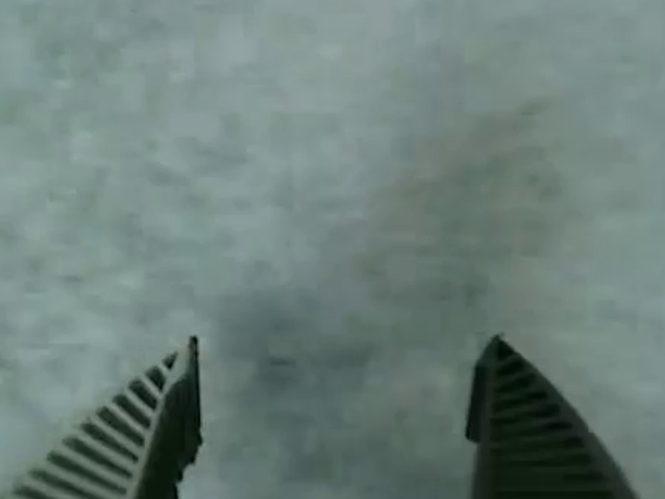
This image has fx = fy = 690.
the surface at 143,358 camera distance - 17.0 centimetres
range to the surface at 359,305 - 18.3 centimetres
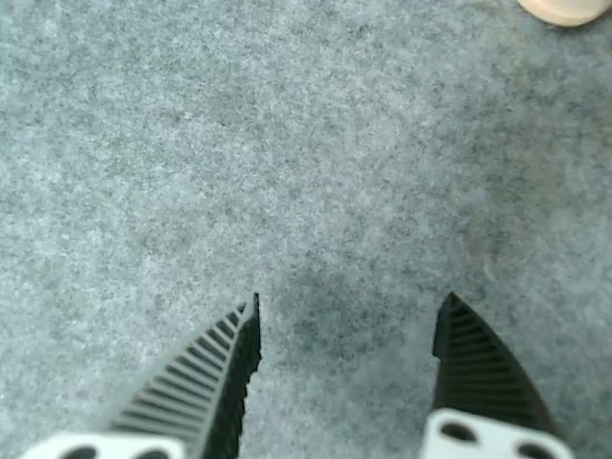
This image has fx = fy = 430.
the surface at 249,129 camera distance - 14.1 centimetres
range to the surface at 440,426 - 6.9 centimetres
